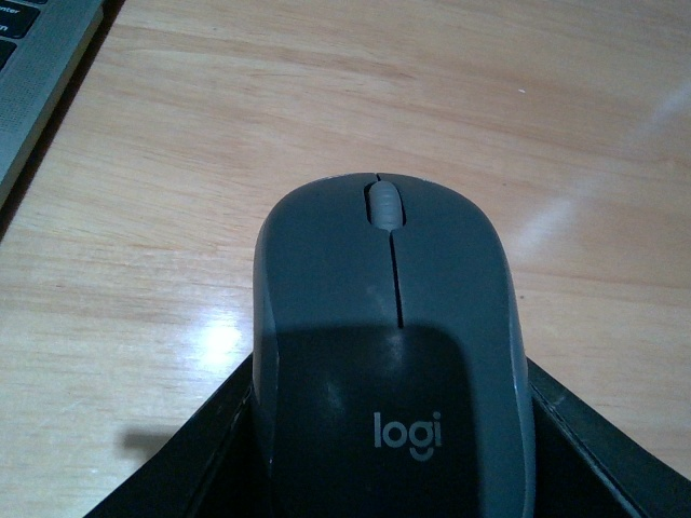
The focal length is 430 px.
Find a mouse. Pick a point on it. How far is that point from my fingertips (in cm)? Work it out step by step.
Where the fingertips would meet: at (379, 360), depth ≈ 10.0 cm
Mouse: at (392, 410), depth ≈ 6.9 cm
Forward = object depth - fingertip depth = 6.9 - 10.0 = -3.1 cm
Right of the fingertips ≈ 0.0 cm
Down from the fingertips ≈ 0.1 cm
Straight-line distance = sqrt(forward^2 + right^2 + down^2) = sqrt((-3.1)^2 + 0.0^2 + 0.1^2) = 3.1 cm
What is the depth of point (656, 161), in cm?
19.6
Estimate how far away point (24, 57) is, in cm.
13.0
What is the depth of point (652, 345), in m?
0.142
